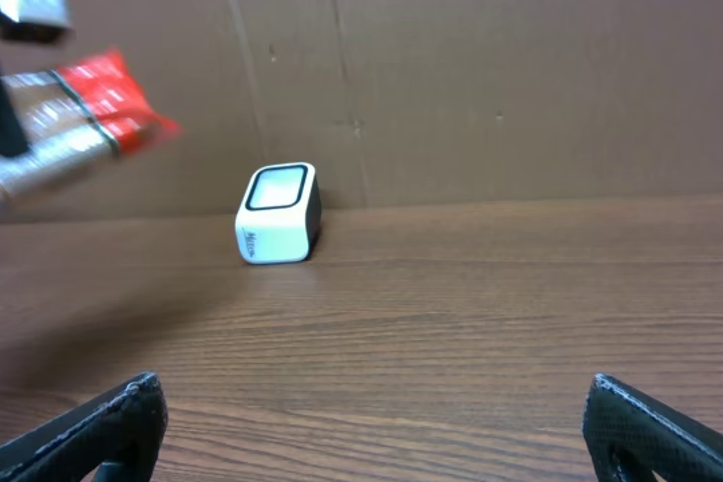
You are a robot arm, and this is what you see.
Operator: The gripper needs to line up with the long packet; what side-to-side move does that take?
Robot: 8.9 in left
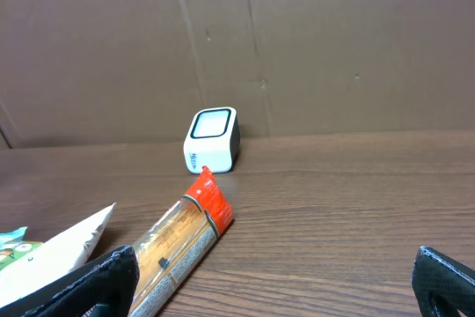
Operator: The gripper needs to line up with the green packet at 13,250; what side-to-side move does that take?
Robot: 12.6 in left
